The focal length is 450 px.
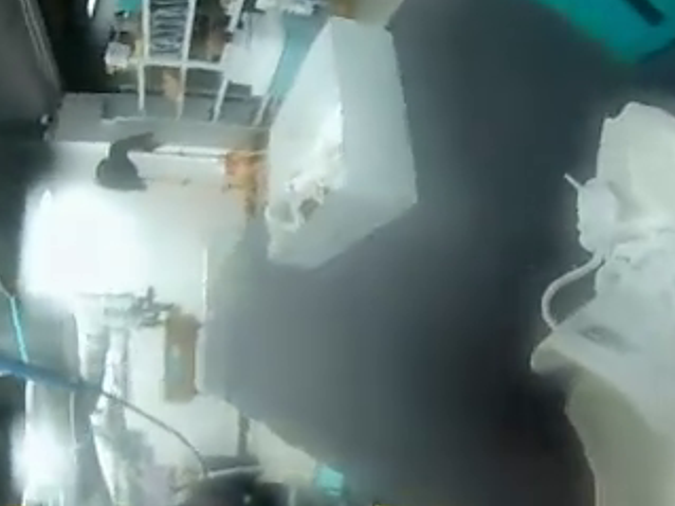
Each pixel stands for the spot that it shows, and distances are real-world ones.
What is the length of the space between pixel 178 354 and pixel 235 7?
328.1 cm

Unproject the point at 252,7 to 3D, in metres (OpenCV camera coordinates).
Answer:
(-0.541, -2.088, 3.317)

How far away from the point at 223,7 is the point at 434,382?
3.733 meters

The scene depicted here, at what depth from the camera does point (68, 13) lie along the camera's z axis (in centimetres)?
387.0

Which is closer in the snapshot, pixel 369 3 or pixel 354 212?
pixel 354 212

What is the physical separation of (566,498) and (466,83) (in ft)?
1.330

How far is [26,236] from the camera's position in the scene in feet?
12.952

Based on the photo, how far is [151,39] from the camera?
11.506ft

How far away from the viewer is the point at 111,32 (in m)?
3.743

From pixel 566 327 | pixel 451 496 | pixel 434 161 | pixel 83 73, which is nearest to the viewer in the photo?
pixel 566 327

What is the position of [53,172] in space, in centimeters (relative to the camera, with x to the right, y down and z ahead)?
(-308.0, -106.7, 428.3)

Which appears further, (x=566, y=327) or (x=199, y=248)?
(x=199, y=248)

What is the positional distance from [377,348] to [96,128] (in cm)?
515.7

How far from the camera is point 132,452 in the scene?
1590 mm

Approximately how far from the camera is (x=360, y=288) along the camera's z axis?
685 mm

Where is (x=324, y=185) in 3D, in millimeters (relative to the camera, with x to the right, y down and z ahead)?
(-16, -101, 664)

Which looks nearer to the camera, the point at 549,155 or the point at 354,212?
the point at 549,155

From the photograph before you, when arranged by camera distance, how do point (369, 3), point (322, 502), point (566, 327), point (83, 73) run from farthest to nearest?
point (83, 73)
point (369, 3)
point (322, 502)
point (566, 327)

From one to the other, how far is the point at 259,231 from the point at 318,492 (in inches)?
59.58

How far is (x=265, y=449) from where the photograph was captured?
4.045 metres

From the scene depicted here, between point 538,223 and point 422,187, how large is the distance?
20.1 cm

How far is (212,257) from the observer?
15.451 feet

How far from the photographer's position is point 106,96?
15.551 ft
